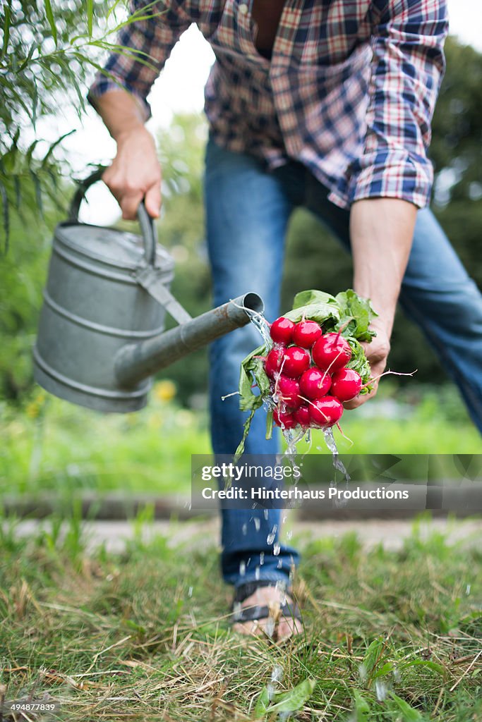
The bunch of radish at (308, 362) is roughly 15 centimetres across.
The real width of the sandal is roughly 10 centimetres.
Of the sandal and the bunch of radish at (308, 362), the more distant from the viewpoint is the sandal.
The distance from the camera to the watering can handle is 149 centimetres.
A straight line from the watering can handle at (141, 215) to the metal watering can at (116, 314) would be 17 centimetres long.
Taking depth into account, the sandal at (264, 608) and the bunch of radish at (308, 362) are 44 centimetres apart.
